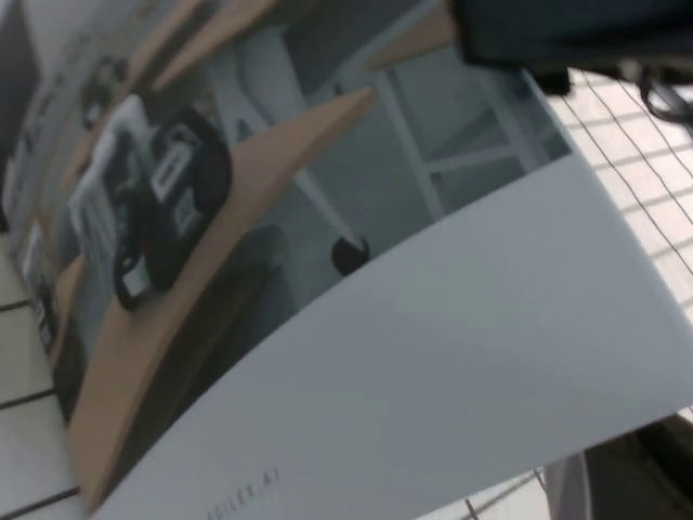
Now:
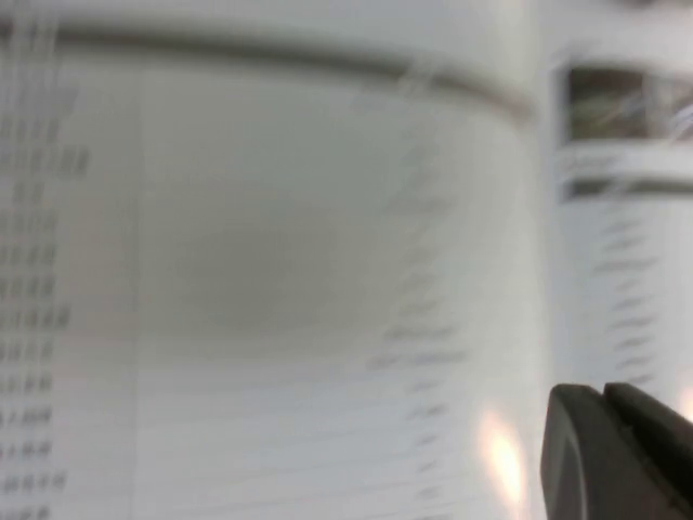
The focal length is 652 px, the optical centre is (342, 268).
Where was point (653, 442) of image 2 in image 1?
on the gripper
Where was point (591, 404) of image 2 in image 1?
on the gripper
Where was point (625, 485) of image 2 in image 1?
on the gripper
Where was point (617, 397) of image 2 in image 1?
on the gripper
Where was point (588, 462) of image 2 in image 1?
on the gripper
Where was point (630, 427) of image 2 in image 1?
on the gripper
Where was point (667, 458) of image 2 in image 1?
on the gripper
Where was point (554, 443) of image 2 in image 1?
on the gripper
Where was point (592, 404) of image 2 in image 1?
on the gripper
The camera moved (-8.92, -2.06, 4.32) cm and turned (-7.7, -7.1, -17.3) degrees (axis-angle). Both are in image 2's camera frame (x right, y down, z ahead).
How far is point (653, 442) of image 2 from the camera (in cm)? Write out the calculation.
Same point in image 1: it moves with the camera, so can't triangulate
Depth by eye ≈ 9.2 cm
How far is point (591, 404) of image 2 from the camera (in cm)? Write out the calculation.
Same point in image 1: it moves with the camera, so can't triangulate
Depth by eye ≈ 10.1 cm
